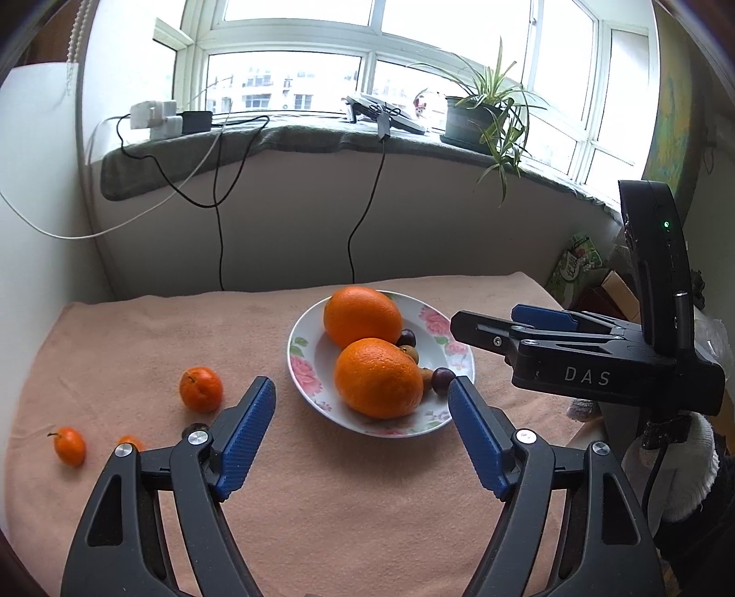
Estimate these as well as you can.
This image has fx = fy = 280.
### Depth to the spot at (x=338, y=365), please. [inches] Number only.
8.4

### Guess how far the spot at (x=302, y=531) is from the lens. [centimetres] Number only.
14.9

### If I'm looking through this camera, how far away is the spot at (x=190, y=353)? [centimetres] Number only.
25.5

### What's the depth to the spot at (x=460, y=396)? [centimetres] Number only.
9.5

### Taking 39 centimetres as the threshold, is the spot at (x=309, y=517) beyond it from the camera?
no

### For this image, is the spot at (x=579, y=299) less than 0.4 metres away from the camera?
no

